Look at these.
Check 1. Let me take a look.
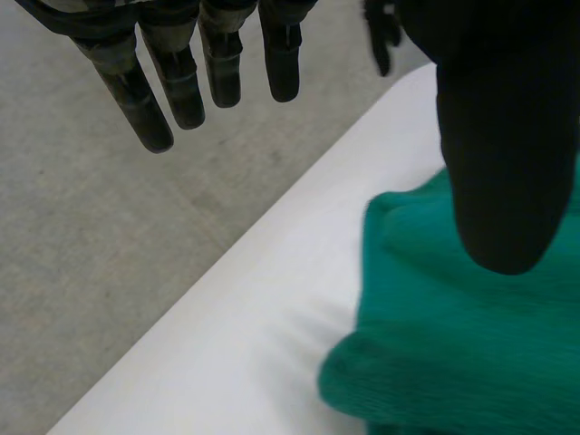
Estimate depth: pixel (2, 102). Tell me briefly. Close to 0.544 m.
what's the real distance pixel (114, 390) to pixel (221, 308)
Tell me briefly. Best guess: 0.218 m.
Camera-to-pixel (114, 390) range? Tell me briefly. Approximately 0.552 m.
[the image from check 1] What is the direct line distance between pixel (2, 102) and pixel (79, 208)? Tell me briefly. My estimate is 0.192 m.
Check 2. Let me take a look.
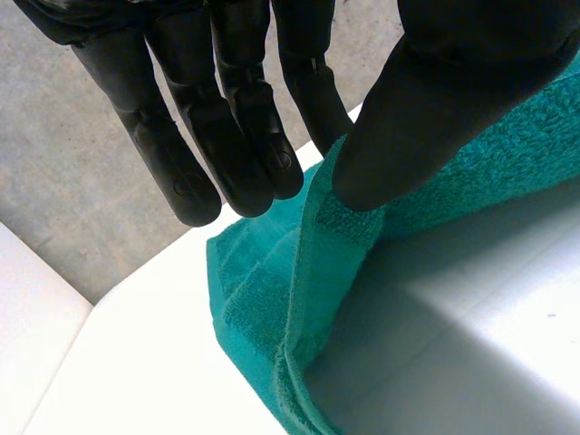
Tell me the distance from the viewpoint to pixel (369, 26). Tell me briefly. Maybe 0.661 m.
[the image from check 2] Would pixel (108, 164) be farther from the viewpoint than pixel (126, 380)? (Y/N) Y.
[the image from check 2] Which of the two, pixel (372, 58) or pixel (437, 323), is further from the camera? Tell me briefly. It's pixel (372, 58).
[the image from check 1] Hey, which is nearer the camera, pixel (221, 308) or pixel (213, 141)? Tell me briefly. That's pixel (221, 308).
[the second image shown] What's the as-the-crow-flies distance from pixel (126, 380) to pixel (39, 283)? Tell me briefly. That's roughly 0.339 m.
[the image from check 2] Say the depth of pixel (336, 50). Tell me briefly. About 0.657 m from the camera.
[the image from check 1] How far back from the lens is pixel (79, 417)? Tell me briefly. The depth is 0.555 m.
